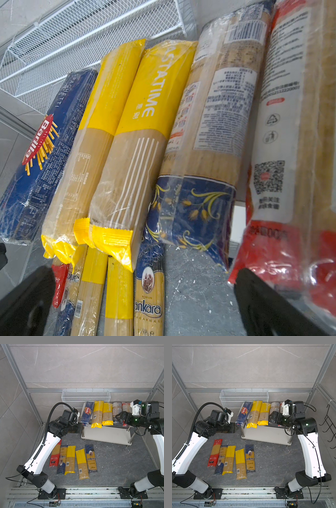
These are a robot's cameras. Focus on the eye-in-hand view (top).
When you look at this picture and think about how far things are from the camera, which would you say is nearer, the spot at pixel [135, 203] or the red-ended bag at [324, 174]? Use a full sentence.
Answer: Weighing the spot at pixel [135, 203] against the red-ended bag at [324, 174] for camera distance, the nearer is the red-ended bag at [324, 174].
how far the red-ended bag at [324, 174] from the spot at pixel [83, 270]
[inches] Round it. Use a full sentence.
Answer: In the real scene, the red-ended bag at [324, 174] and the spot at pixel [83, 270] are separated by 24 in, point to point.
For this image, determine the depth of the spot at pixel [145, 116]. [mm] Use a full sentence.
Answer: The spot at pixel [145, 116] has a depth from the camera of 208 mm.
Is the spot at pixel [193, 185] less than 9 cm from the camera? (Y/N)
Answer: N.
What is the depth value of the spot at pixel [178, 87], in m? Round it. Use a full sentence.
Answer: Along the camera's viewing axis, the spot at pixel [178, 87] is 0.22 m out.
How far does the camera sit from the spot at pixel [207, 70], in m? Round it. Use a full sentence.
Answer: Relative to the camera, the spot at pixel [207, 70] sits at a depth of 0.21 m.
